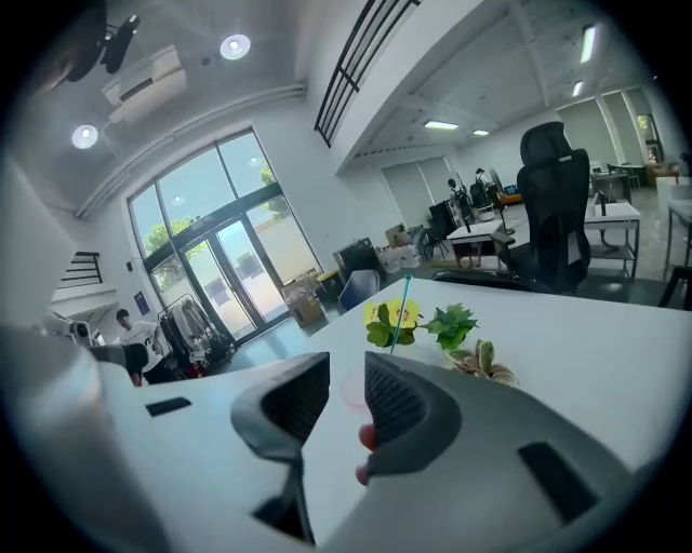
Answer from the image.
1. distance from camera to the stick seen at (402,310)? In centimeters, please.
Roughly 25 centimeters.
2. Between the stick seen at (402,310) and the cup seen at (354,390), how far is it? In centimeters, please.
~21 centimeters
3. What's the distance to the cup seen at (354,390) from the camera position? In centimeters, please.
Close to 30 centimeters.
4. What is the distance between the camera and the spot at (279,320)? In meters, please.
Around 3.25 meters.
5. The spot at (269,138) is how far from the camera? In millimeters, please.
It's 2689 millimeters away.
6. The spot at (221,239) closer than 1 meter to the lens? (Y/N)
N
